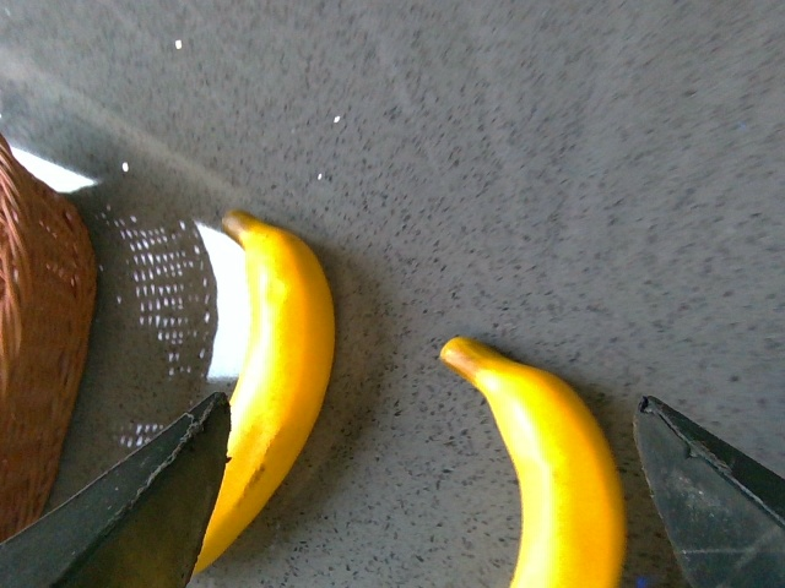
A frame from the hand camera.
Query: Which image half, left or right, should the arm drop a lid in so it shares a side with the banana located at column 573, row 538?
Result: Right
Query: If the camera swivels sideways, in which direction, left or right, does the wicker basket located at column 47, row 260 get centred before it is lost?
Result: Left
Query: Drag the wicker basket located at column 47, row 260 horizontally toward the nearest side edge of the frame. Which of its sides is at the back, right or left?
Result: Right
